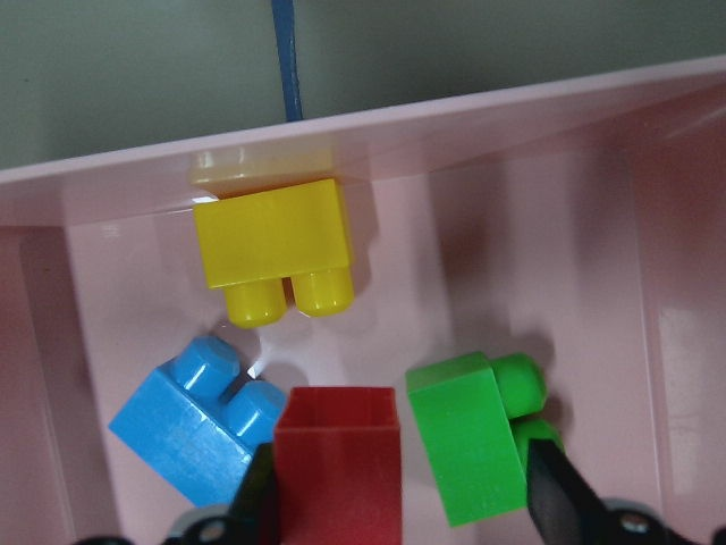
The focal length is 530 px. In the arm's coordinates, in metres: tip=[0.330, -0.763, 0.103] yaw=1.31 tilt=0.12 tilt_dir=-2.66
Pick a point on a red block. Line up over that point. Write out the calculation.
Red block: pixel (336, 434)
Spot straight below the gripper: (404, 462)
Offset right in the image ≈ -0.018 m
Offset up in the image ≈ 0.014 m
Image right, in the arm's axes = (cos(yaw), sin(yaw)) = (cos(1.31), sin(1.31)) = (0.258, 0.966)
Image up, in the arm's axes = (-sin(yaw), cos(yaw)) = (-0.966, 0.258)
Move = offset right × image right + offset up × image up = -0.018 × (0.258, 0.966) + 0.014 × (-0.966, 0.258) = (-0.018, -0.014) m
Goal = tip + move = (0.330, -0.763) + (-0.018, -0.014) = (0.312, -0.777) m
Distance to move = √((-0.018)² + (-0.014)²) = 0.023 m
Lined up before the move (within 0.02 m)? 0.023 ≥ 0.02, so no
